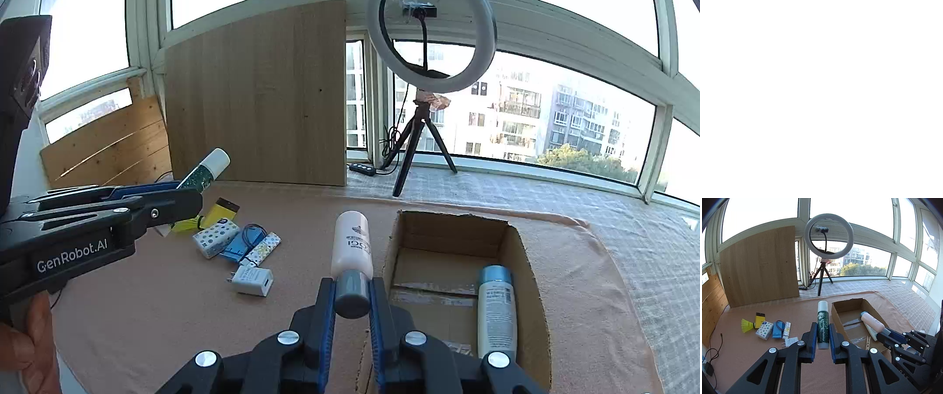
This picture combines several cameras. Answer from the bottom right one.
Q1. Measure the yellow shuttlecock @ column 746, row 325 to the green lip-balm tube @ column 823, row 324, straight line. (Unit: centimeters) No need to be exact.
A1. 38

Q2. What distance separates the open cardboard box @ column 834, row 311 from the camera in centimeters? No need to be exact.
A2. 35

